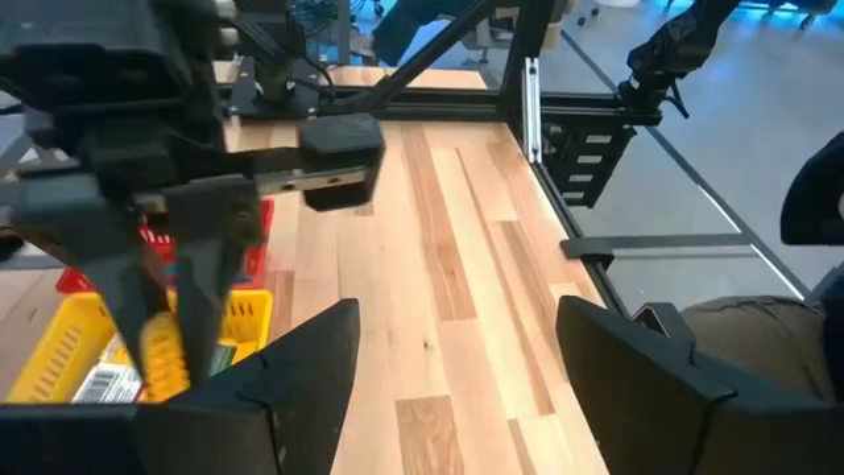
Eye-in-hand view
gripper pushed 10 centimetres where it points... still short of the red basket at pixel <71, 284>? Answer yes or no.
Yes.
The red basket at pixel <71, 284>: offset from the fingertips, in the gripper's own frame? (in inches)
left 11.4, down 3.5, forward 8.0
